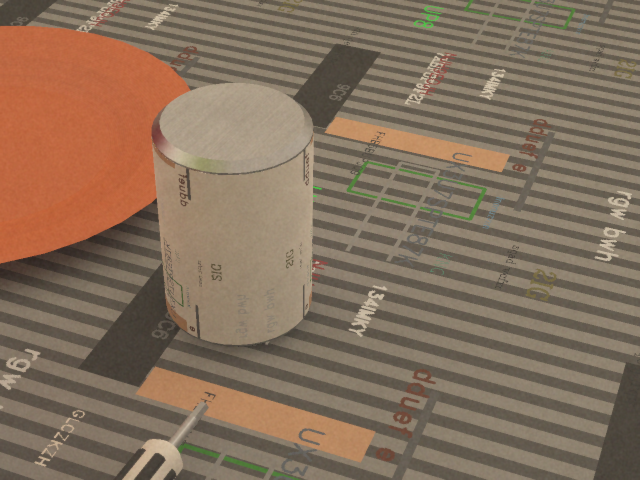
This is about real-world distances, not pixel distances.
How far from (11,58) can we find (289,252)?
0.319 m

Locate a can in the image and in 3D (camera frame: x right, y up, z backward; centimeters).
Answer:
(235, 212), at (-3.8, 1.2, -53.7)

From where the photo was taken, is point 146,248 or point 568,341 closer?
point 568,341

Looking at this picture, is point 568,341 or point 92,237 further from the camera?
point 92,237

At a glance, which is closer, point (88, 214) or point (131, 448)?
point (131, 448)

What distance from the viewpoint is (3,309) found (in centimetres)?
61.2

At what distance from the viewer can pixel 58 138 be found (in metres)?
0.729

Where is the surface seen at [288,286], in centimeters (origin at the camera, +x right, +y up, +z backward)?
(-1.5, -2.2, -57.6)

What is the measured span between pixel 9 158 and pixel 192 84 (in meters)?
0.137

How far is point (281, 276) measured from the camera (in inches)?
22.41

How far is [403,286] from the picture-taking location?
2.065ft

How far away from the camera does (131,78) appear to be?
76.8 centimetres

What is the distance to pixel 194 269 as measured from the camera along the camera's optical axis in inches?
22.14

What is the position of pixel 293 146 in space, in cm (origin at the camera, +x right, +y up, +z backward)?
(-1.2, 4.1, -53.6)

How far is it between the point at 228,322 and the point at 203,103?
0.105 metres

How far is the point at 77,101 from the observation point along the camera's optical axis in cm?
76.3

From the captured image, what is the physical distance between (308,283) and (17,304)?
15.0 cm

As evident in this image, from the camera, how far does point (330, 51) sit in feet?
2.709
